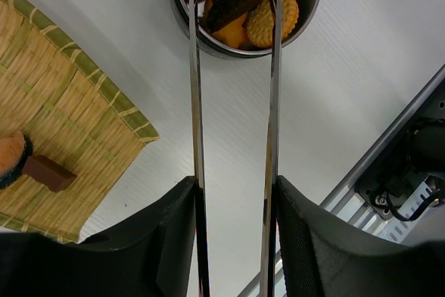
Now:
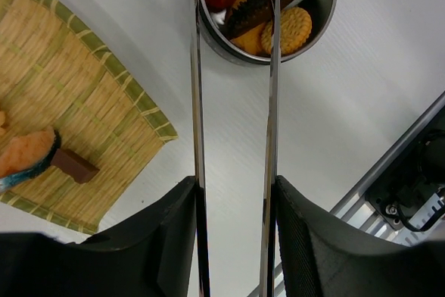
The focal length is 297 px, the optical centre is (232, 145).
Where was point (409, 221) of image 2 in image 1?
[398, 211]
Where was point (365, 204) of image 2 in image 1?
[354, 196]
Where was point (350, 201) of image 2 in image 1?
[340, 194]
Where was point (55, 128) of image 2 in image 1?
[25, 133]
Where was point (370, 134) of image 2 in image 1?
[359, 125]
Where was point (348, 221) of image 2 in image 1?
[340, 215]
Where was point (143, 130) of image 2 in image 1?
[121, 132]
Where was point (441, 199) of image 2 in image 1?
[429, 187]
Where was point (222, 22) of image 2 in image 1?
[201, 14]
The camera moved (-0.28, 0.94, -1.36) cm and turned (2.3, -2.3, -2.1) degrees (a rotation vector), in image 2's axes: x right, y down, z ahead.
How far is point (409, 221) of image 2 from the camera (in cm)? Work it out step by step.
In image 1: (398, 211)
Lens distortion: small
With the camera's turn undone = (398, 211) rotated by (-2.3, 2.3, 2.1) degrees = (413, 232)
Disparity in y = 232 − 221 = 11 px
Pixels from centre = 232 − 145 = 87 px
Depth = (focal length × move down − pixels from centre × move ahead) ÷ disparity = (297 × 0.94 − 87 × (-1.36)) ÷ 11 = (279.18 − (-118.32)) ÷ 11 = 397.5 ÷ 11 = 36.1 cm
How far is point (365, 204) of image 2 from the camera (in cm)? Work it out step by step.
In image 1: (354, 196)
Lens distortion: small
With the camera's turn undone = (354, 196) rotated by (-2.3, 2.3, 2.1) degrees = (367, 214)
Disparity in y = 214 − 204 = 10 px
Pixels from centre = 214 − 145 = 69 px
Depth = (focal length × move down − pixels from centre × move ahead) ÷ disparity = (297 × 0.94 − 69 × (-1.36)) ÷ 10 = (279.18 − (-93.84)) ÷ 10 = 373.02 ÷ 10 = 37.3 cm
